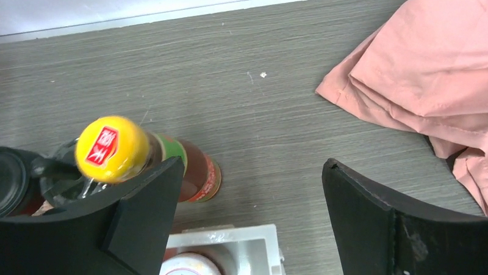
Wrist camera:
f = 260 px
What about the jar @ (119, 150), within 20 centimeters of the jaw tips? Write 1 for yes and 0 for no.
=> 1
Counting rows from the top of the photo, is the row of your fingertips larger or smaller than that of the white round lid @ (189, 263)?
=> The row number is smaller for the fingertips.
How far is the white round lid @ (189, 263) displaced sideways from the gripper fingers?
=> Approximately 4.6 centimeters to the left.
